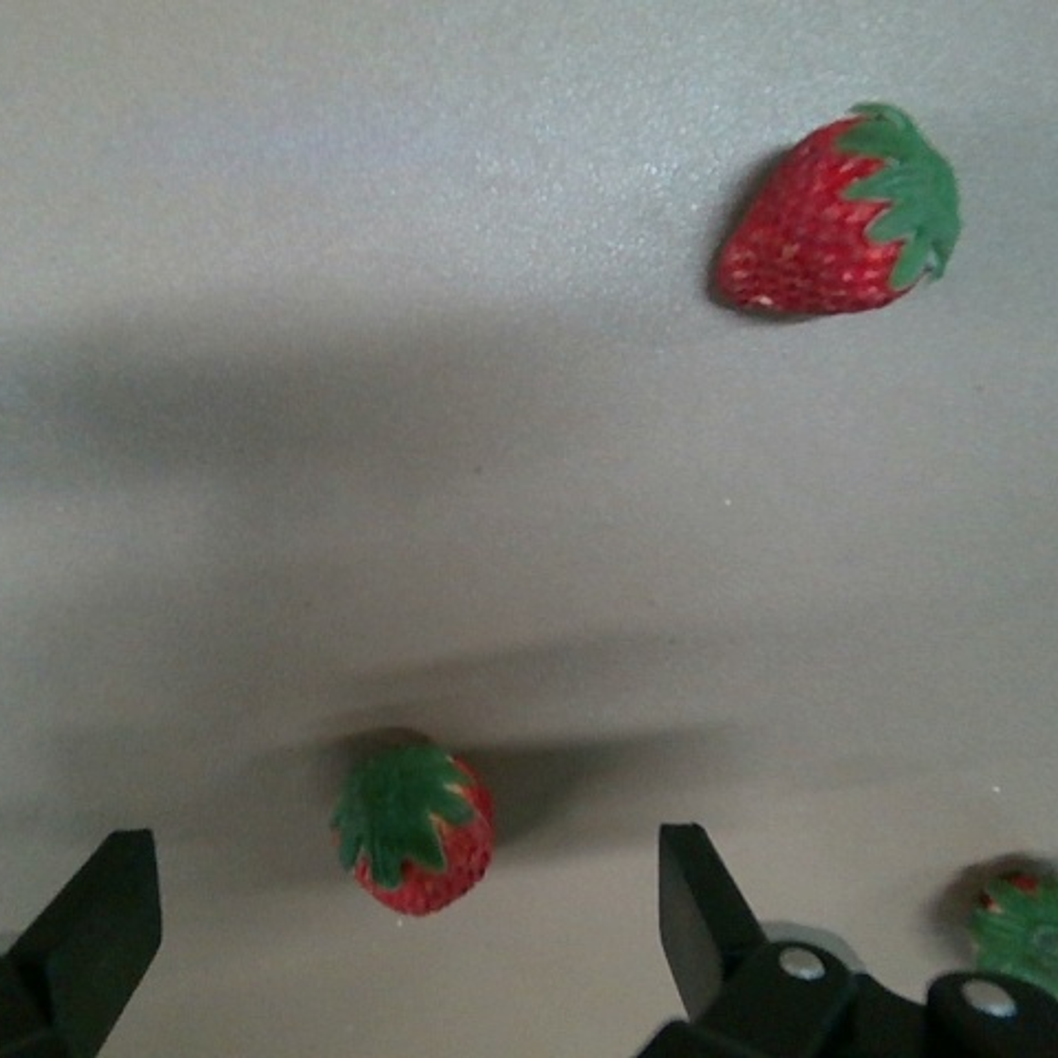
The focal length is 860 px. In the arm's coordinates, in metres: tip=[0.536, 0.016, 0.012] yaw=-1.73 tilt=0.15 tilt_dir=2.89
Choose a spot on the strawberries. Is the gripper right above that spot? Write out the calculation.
Strawberries: pixel (415, 825)
Where the gripper would land: (410, 842)
Offset right in the picture ≈ 0.002 m
Offset up in the picture ≈ 0.006 m
Picture right, in the arm's axes = (cos(yaw), sin(yaw)) = (cos(-1.73), sin(-1.73)) = (-0.159, -0.987)
Picture up, in the arm's axes = (-sin(yaw), cos(yaw)) = (0.987, -0.159)
Move = offset right × picture right + offset up × picture up = 0.002 × (-0.159, -0.987) + 0.006 × (0.987, -0.159) = (0.006, -0.003) m
New position = tip + move = (0.536, 0.016) + (0.006, -0.003) = (0.542, 0.013) m
Length of the move = √(0.006² + (-0.003)²) = 0.007 m
Lined up (within 0.02 m)? 0.007 < 0.02, so yes
